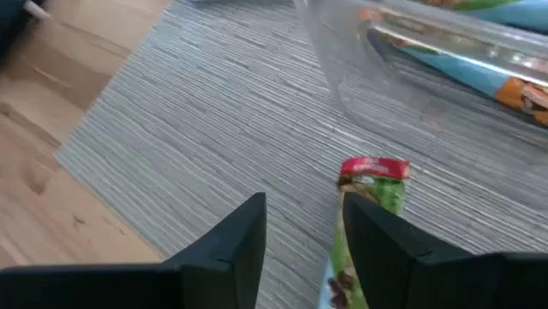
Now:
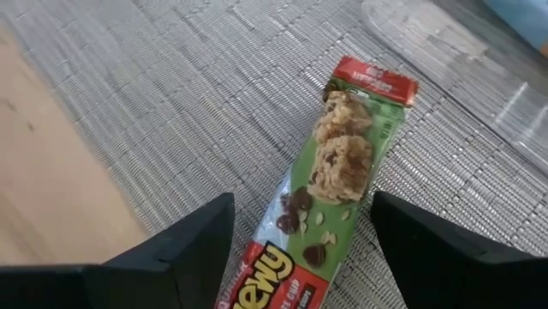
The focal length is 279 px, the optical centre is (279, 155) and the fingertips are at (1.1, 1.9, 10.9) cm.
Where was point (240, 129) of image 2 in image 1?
[279, 228]
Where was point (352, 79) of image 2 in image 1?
[355, 171]
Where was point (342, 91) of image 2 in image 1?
[349, 184]
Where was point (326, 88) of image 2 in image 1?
[338, 183]
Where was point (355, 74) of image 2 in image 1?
[357, 166]
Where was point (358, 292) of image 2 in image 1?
out of view
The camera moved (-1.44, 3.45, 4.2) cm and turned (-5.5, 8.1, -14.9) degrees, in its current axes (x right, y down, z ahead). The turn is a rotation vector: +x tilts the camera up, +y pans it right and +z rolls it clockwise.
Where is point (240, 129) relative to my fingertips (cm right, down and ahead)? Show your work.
Same point in image 1: (279, 228)
Lens distortion: small
Corrected for the turn = (279, 228) rotated by (5.5, -8.1, 14.9) degrees = (225, 194)
Parallax in y = 194 − 129 = 65 px
Pixels from centre = 194 − 155 = 39 px
Depth = (focal length × move down − pixels from centre × move ahead) / parallax = (279 × 3.45 − 39 × 4.2) / 65 = (962.55 − 163.8) / 65 = 798.75 / 65 = 12.3 cm
Right of the camera = (x − centre x) × depth / focal length = (240 − 279) × 12.3 / 279 = -1.7 cm
Down from the camera = (y − centre y) × depth / focal length = (129 − 155) × 12.3 / 279 = -1.1 cm
From the fingertips = (right, down, depth) − fingertips = (-1.7, -1.1, 12.3) − (1.1, 1.9, 10.9) = (-2.8, -3.0, 1.4) cm
Between the fingers? no
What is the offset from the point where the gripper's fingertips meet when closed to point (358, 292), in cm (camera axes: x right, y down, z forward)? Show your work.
Same point in image 1: out of view, so can't triangulate
Estimated depth ≈ 10.3 cm
Right of the camera = (x − centre x) × depth / focal length = (358 − 279) × 10.3 / 279 = 2.9 cm
Down from the camera = (y − centre y) × depth / focal length = (292 − 155) × 10.3 / 279 = 5.1 cm
From the fingertips = (right, down, depth) − fingertips = (2.9, 5.1, 10.3) − (1.1, 1.9, 10.9) = (1.8, 3.2, -0.6) cm
Between the fingers? no
